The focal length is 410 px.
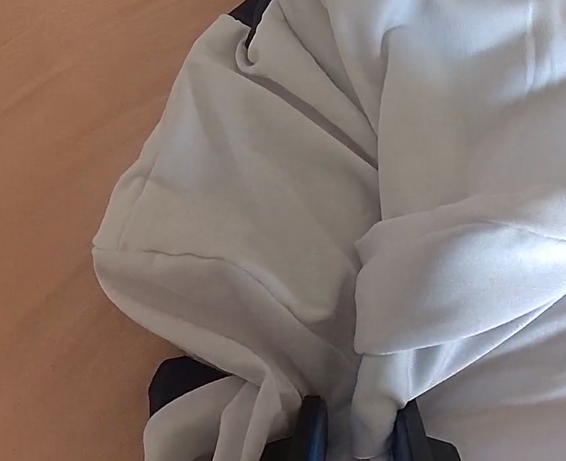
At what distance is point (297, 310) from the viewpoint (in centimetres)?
11.3

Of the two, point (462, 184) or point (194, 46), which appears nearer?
point (462, 184)

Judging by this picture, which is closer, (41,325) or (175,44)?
(41,325)

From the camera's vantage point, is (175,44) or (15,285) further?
(175,44)

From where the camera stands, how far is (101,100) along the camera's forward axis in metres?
0.152

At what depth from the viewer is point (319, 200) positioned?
0.127 m

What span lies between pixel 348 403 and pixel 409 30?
0.401 feet

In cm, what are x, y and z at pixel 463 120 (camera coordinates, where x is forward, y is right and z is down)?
(12.1, 5.6, -3.8)

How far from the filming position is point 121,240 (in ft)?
0.402

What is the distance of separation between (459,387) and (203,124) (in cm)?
12.0

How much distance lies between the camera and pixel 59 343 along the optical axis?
0.123m

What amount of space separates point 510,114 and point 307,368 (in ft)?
0.344

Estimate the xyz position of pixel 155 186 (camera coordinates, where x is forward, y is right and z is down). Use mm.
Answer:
(131, -42, -15)

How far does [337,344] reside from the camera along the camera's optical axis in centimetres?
11.4

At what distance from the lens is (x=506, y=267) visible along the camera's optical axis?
9.7 cm

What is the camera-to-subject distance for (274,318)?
11.1cm

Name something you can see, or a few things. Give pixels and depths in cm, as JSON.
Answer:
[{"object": "crumpled white garment", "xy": [495, 114], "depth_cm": 11.9}]

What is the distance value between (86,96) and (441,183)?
0.467 ft
